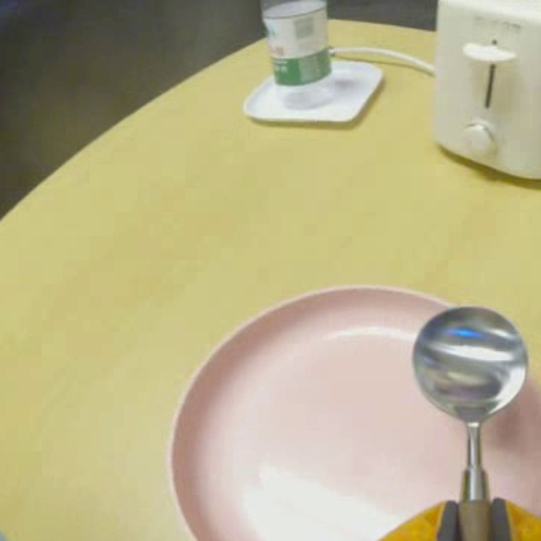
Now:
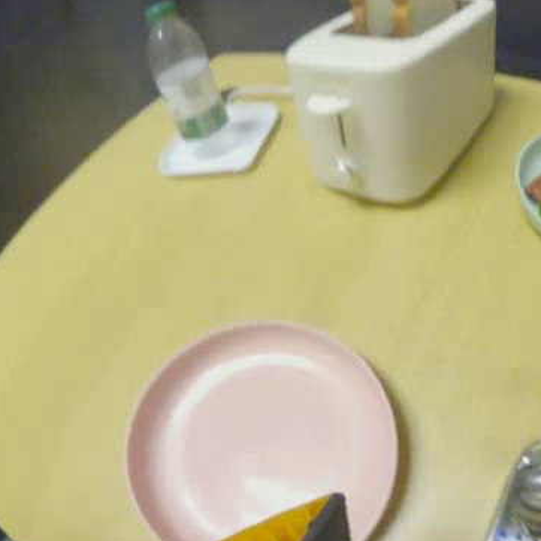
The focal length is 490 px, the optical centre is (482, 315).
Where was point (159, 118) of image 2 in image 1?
[249, 62]
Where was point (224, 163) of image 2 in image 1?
[323, 115]
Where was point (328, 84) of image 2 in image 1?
[490, 32]
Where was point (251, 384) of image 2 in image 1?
[350, 361]
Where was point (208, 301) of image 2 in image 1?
[296, 258]
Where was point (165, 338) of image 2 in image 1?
[234, 295]
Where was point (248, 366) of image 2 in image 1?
[347, 339]
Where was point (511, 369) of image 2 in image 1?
out of view
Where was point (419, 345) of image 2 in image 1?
out of view
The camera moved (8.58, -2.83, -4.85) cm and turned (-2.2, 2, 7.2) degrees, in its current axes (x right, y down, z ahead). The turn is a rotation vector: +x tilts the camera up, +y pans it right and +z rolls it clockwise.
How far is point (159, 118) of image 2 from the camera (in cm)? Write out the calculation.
Match in image 1: (249, 62)
Lens distortion: too large to triangulate
Depth by eye ≈ 55.2 cm
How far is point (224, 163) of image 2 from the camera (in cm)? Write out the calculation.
Match in image 1: (323, 115)
Lens distortion: too large to triangulate
Depth by eye ≈ 47.7 cm
